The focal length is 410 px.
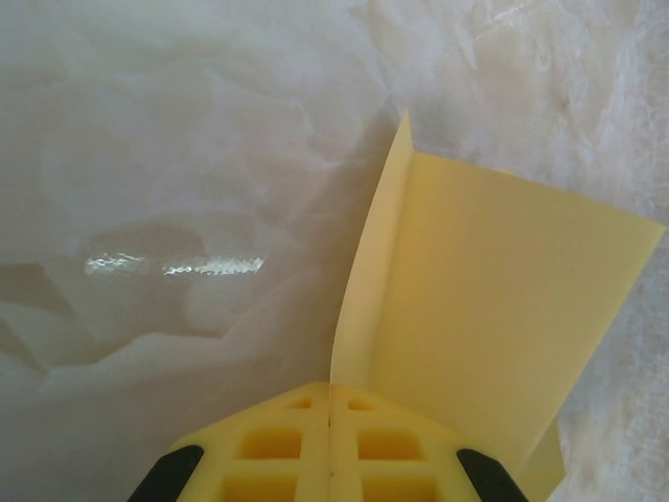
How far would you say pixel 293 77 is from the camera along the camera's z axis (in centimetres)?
10.7

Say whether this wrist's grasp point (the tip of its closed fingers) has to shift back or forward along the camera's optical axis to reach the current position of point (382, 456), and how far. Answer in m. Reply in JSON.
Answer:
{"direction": "back", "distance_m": 0.022}

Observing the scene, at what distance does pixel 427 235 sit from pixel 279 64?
61 millimetres

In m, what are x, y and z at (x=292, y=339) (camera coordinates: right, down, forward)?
(-0.009, 0.022, 0.109)

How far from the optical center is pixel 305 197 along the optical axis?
0.362ft

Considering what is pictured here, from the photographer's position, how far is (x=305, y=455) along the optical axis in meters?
0.061

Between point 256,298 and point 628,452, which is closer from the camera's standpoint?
point 256,298

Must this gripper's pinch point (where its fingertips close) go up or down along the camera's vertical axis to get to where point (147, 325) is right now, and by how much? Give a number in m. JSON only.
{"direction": "up", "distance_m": 0.019}

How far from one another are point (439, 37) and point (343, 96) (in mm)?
53

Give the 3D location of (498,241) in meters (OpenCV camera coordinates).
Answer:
(0.044, -0.003, 0.106)

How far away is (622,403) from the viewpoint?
10.78 inches

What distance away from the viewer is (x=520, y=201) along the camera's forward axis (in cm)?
10.5

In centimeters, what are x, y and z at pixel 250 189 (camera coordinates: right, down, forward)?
(-1.9, -1.6, 10.0)

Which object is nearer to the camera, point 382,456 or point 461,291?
point 382,456

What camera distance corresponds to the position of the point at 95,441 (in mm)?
81

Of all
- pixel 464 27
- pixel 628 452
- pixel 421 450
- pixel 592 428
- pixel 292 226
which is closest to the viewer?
pixel 421 450

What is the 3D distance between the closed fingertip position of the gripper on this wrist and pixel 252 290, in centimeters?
3.3

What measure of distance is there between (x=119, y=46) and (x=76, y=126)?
19 mm

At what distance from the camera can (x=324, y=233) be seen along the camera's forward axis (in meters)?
0.115

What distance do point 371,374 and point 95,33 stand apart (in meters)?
0.105

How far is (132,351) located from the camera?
3.34 inches

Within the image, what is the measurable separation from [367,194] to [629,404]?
11.13 inches

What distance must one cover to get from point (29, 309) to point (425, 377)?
0.093 m

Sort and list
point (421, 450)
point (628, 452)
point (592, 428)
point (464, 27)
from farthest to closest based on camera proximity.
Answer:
point (628, 452) > point (592, 428) > point (464, 27) > point (421, 450)

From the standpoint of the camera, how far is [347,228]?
0.120 metres

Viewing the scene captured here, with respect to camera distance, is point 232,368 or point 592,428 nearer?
point 232,368

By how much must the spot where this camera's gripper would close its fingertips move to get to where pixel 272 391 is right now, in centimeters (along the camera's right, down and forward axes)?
(-1.5, 0.1, 1.2)
